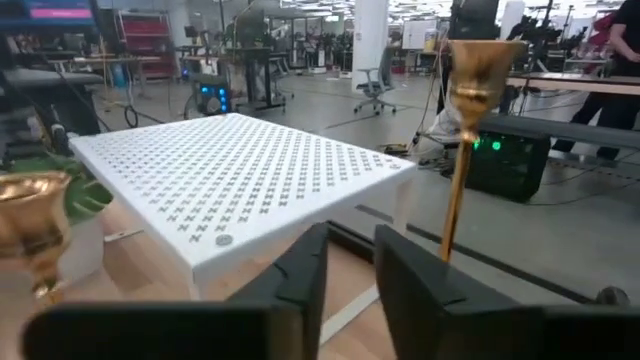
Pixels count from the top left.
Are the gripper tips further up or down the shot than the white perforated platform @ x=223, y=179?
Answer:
Down
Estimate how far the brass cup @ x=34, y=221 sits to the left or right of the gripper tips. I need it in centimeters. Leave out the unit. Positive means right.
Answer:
-11.4
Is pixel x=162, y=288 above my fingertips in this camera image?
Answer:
No
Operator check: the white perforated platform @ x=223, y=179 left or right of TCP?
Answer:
left
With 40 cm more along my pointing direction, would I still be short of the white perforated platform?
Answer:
No
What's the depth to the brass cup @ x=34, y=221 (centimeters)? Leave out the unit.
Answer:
11.8
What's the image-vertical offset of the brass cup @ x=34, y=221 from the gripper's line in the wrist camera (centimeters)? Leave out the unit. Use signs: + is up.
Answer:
0.1
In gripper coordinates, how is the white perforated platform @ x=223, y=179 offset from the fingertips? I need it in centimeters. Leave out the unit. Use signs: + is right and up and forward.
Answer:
-9.0, -3.5, 15.4
